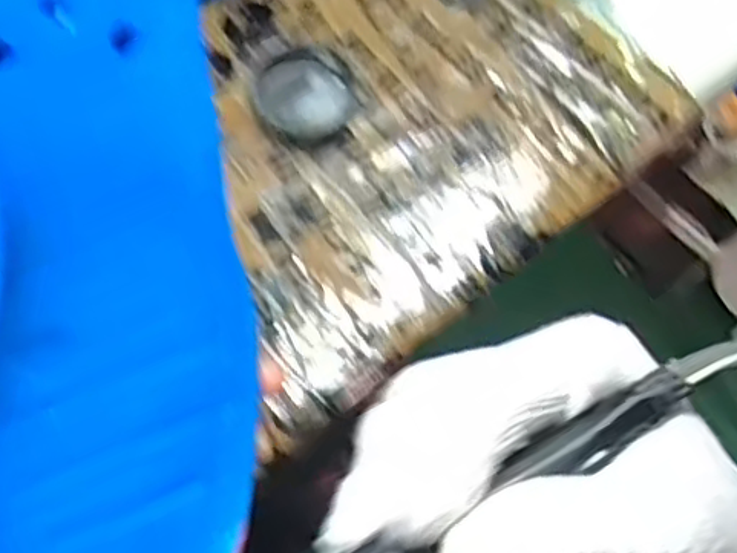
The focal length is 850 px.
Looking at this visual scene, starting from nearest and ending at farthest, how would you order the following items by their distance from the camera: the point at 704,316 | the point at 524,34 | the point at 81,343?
the point at 81,343 → the point at 524,34 → the point at 704,316

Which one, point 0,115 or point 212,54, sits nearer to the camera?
point 0,115

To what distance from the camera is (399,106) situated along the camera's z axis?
509 millimetres

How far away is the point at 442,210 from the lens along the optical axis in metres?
0.489

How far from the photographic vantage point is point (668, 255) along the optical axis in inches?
26.29

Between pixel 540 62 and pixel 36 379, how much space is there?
1.262 feet

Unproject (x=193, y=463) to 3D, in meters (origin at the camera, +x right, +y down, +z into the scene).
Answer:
(-0.058, 0.061, 0.276)

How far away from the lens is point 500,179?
1.631 ft

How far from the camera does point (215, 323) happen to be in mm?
269

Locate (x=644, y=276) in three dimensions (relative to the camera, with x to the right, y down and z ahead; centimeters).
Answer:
(21.3, 0.0, 69.1)

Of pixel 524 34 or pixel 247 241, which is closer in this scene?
pixel 247 241

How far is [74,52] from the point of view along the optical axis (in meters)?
0.227

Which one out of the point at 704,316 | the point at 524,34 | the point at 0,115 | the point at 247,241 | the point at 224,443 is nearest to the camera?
the point at 0,115

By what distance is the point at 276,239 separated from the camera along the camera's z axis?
47.2 centimetres

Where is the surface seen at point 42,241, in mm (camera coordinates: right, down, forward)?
(-91, -10, 229)

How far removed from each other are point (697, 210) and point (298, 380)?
0.306 m

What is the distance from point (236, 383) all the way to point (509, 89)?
30.3 centimetres

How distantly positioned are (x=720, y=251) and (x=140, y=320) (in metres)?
0.459

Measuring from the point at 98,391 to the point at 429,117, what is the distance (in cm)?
31.0

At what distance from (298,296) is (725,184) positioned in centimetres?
29.5

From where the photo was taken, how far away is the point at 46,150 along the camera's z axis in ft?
0.745

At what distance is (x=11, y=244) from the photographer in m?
0.222

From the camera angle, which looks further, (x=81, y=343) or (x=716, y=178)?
(x=716, y=178)
